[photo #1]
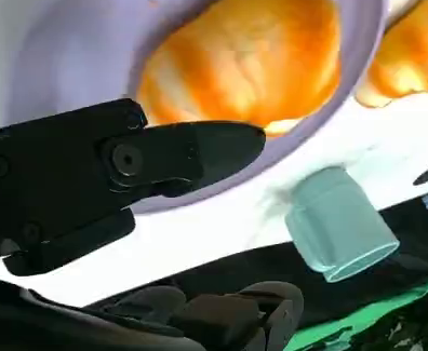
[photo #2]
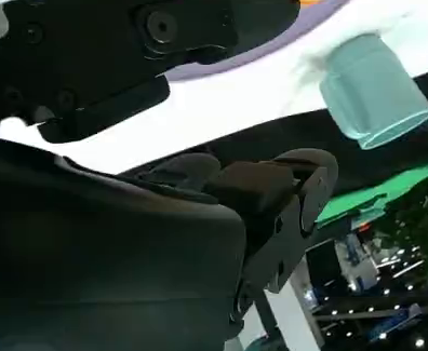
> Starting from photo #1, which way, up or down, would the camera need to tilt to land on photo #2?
down
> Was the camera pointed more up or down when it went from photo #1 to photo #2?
down
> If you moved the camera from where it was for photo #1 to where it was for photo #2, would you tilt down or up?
down
